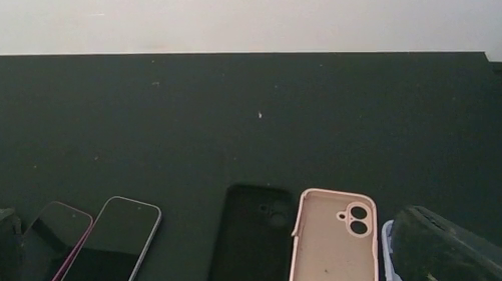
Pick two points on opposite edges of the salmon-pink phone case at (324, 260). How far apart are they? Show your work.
Actual span ≈ 7.9 cm
Edges: (292, 260), (377, 260)
Span in pixels = 377 - 292 = 85 px
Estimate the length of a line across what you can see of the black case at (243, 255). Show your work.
Actual span ≈ 7.6 cm
Edges: (214, 251), (290, 262)
Span in pixels = √((290 - 214)² + (262 - 251)²) = 77 px
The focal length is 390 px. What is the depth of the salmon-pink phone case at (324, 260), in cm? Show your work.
Depth = focal length · actual span / span in pixels = 390 · 7.9 / 85 = 36.2 cm
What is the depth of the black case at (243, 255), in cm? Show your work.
Depth = focal length · actual span / span in pixels = 390 · 7.6 / 77 = 38.5 cm
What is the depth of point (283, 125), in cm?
51.4
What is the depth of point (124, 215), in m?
0.44
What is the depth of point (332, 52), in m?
0.61
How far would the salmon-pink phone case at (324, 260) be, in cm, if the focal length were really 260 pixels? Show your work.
Depth = focal length · actual span / span in pixels = 260 · 7.9 / 85 = 24.2 cm
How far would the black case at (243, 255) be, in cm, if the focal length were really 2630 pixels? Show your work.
Depth = focal length · actual span / span in pixels = 2630 · 7.6 / 77 = 259.6 cm
